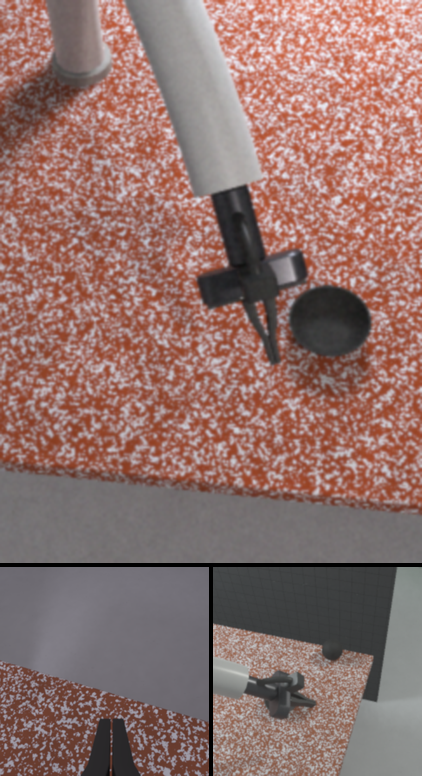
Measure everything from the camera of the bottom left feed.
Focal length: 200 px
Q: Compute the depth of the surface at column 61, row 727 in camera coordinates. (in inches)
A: 9.6 in
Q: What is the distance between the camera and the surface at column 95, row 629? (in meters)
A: 1.237 m
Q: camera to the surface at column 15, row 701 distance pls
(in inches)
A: 10.8 in
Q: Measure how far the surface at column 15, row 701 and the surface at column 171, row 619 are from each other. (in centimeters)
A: 112.7 cm
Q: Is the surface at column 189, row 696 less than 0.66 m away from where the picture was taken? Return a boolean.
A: false
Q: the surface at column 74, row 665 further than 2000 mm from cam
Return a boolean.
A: false
